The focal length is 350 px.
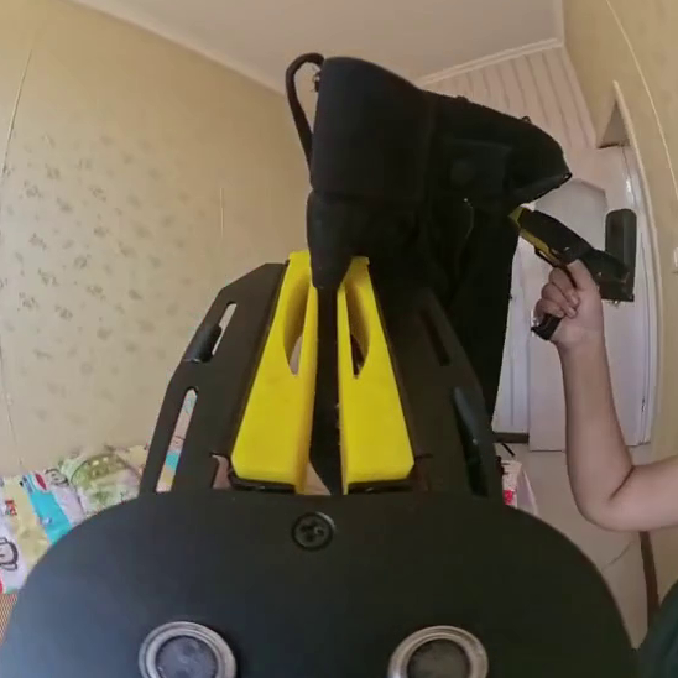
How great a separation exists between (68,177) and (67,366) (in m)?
1.03

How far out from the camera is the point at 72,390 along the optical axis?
4.786ft

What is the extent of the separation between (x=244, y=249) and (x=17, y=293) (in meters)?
1.50

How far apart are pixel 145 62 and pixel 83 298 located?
5.715 ft

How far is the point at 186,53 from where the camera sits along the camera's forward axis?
6.354ft

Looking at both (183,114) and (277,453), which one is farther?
(183,114)

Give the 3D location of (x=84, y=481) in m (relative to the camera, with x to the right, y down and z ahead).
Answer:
(-1.082, 0.688, 1.246)

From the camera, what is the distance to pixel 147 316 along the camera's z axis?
1.82 metres

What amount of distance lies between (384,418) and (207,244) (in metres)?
2.33

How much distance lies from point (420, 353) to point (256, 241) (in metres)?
2.55

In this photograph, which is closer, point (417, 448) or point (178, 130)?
point (417, 448)

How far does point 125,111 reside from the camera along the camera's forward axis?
64.87 inches

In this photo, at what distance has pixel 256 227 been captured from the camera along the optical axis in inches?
96.71

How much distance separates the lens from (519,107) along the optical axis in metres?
2.10

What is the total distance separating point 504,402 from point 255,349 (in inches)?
115.38

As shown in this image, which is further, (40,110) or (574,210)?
(574,210)

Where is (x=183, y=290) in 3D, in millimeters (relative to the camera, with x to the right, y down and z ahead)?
(-953, -272, 2004)

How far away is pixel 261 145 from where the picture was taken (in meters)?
2.52

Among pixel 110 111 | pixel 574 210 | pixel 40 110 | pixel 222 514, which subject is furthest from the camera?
pixel 574 210

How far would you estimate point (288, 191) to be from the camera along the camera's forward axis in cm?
273.1

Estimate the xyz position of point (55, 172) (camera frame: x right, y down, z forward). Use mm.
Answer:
(-1570, -819, 1365)

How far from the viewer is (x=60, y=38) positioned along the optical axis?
3.910 feet

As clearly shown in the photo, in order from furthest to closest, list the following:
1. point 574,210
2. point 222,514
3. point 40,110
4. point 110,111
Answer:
point 574,210 > point 110,111 > point 40,110 > point 222,514
